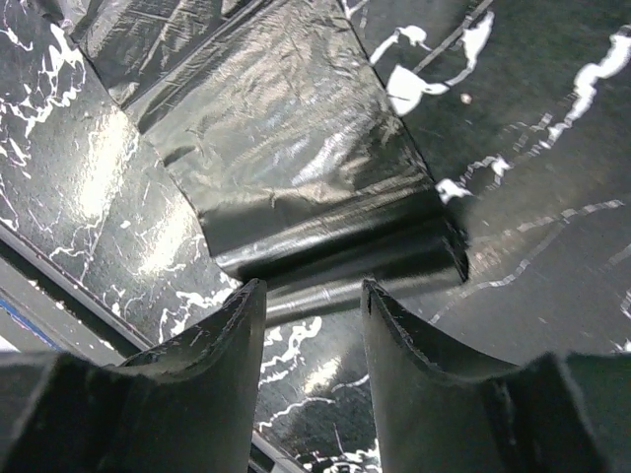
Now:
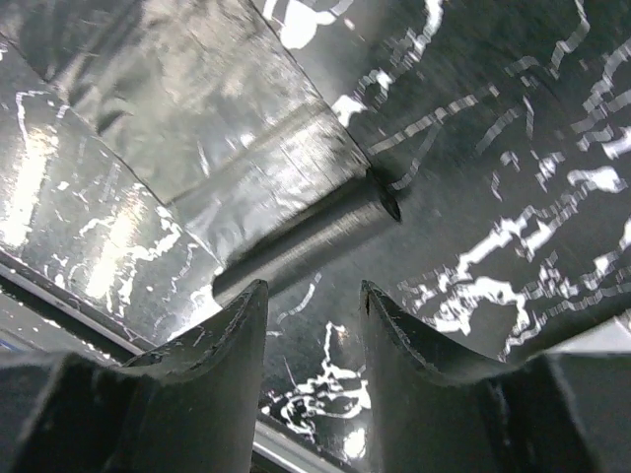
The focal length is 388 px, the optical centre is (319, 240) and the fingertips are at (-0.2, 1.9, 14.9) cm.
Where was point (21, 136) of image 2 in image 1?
[89, 173]
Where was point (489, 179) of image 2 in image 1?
[620, 296]
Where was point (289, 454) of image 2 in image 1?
out of view
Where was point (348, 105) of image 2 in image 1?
[450, 190]
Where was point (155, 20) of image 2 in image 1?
[247, 55]
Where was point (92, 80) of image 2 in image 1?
[166, 109]
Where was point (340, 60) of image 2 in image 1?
[448, 137]
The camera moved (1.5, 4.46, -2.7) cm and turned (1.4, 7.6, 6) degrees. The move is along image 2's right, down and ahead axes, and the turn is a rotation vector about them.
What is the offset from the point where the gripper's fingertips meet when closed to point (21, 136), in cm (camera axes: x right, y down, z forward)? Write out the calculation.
In image 1: (89, 173)
Lens distortion: small
Corrected for the turn = (89, 173) rotated by (-1.4, -7.6, -6) degrees = (8, 206)
Disparity in y = 206 - 136 = 70 px
Pixels from centre = 206 - 240 = -34 px
Depth = (focal length * move down - pixels from centre * move ahead) / disparity = (388 * 4.46 - (-34) * (-2.7)) / 70 = (1730.48 - 91.8) / 70 = 1638.68 / 70 = 23.4 cm
Right of the camera ~ -18.3 cm
Down from the camera ~ -6.4 cm
Offset = (right, down, depth) - fingertips = (-18.3, -6.4, 23.4) - (-0.2, 1.9, 14.9) = (-18.1, -8.3, 8.5) cm
Between the fingers? no
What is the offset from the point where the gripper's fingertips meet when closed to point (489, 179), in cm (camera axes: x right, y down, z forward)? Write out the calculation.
In image 1: (620, 296)
Lens distortion: small
Corrected for the turn = (620, 296) rotated by (-1.4, -7.6, -6) degrees = (550, 274)
Disparity in y = 274 - 179 = 95 px
Pixels from centre = 274 - 240 = 34 px
Depth = (focal length * move down - pixels from centre * move ahead) / disparity = (388 * 4.46 - 34 * (-2.7)) / 95 = (1730.48 - (-91.8)) / 95 = 1822.28 / 95 = 19.2 cm
Right of the camera = (x - centre x) * depth / focal length = (489 - 319) * 19.2 / 388 = 8.4 cm
Down from the camera = (y - centre y) * depth / focal length = (179 - 240) * 19.2 / 388 = -3.0 cm
Offset = (right, down, depth) - fingertips = (8.4, -3.0, 19.2) - (-0.2, 1.9, 14.9) = (8.6, -4.9, 4.3) cm
Between the fingers? no
